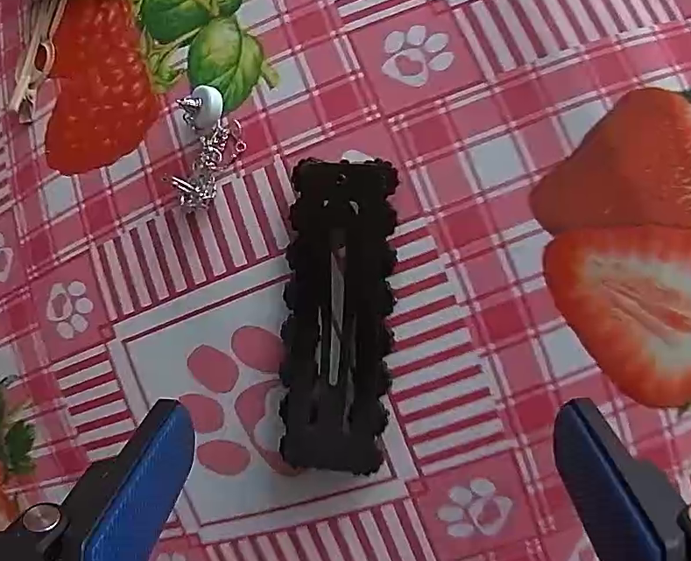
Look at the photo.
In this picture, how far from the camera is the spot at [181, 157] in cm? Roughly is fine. Around 15cm.
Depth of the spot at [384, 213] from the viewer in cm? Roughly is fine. Around 13cm.
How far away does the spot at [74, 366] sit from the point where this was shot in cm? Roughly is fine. Around 16cm.
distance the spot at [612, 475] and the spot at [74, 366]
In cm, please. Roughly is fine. Around 15cm.
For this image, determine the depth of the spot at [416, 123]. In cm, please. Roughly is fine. Around 14cm.
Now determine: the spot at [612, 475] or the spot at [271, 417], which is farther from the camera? The spot at [271, 417].
